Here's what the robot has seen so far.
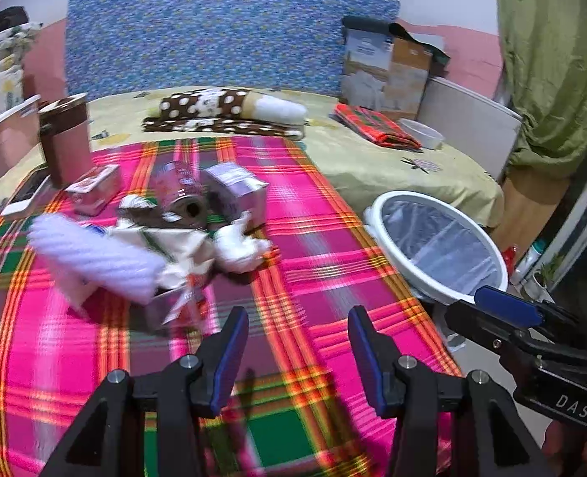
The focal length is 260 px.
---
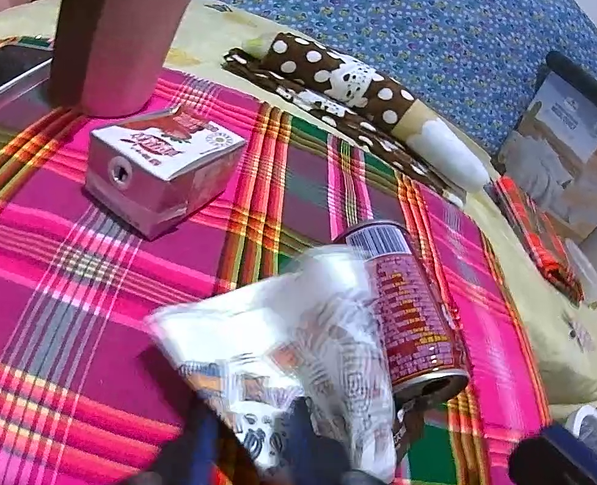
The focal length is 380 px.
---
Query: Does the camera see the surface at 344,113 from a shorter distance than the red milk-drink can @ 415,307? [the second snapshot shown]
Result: no
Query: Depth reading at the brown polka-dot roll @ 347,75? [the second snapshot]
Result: 60.0 centimetres or so.
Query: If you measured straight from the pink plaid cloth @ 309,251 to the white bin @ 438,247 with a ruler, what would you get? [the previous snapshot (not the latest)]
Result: It comes to 30.5 centimetres.
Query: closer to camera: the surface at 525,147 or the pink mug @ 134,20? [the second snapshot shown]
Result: That would be the pink mug @ 134,20.
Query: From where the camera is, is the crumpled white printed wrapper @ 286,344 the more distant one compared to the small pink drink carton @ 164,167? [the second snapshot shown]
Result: no
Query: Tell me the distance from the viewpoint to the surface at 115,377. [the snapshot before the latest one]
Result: The depth is 6.1 centimetres.
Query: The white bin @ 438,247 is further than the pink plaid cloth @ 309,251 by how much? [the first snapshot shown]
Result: The white bin @ 438,247 sits 16.7 centimetres further back.
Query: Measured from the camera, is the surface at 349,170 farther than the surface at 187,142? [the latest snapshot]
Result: yes
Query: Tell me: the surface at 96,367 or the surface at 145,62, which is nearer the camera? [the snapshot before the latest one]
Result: Closer: the surface at 96,367
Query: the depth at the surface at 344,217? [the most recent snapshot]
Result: 26.9 centimetres from the camera.
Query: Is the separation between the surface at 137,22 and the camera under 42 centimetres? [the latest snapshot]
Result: yes
